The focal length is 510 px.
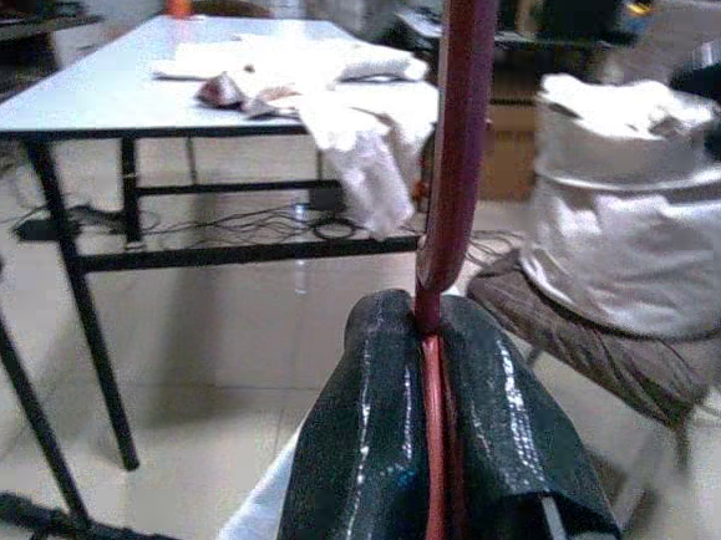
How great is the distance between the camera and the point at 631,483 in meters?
0.831

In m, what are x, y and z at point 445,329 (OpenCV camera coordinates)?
(0.014, 0.010, 0.082)

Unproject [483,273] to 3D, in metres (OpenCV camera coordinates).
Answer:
(0.228, 0.007, 0.927)

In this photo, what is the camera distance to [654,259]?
74.5 centimetres

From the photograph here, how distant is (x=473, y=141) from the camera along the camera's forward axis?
0.064 meters

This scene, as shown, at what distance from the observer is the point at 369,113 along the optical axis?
2.390 ft

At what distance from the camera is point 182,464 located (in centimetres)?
99.2

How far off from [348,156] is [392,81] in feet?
1.220

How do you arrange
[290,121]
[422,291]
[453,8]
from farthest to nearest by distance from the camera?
[290,121] → [422,291] → [453,8]

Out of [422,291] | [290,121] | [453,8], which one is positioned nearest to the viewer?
[453,8]

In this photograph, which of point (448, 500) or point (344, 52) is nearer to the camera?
point (448, 500)

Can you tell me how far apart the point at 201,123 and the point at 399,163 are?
0.926 feet

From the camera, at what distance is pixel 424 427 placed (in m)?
0.065

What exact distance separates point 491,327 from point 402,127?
0.685 meters

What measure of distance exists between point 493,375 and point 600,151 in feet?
2.603

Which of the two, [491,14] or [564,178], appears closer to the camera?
[491,14]

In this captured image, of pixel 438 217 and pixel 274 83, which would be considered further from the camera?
pixel 274 83

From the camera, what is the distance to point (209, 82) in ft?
2.496

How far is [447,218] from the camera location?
70 mm

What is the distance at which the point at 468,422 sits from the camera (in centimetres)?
6.3

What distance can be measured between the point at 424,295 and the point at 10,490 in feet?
3.769

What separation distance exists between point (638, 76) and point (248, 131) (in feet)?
2.549

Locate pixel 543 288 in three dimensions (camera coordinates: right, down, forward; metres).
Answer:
(0.313, 0.032, 0.852)
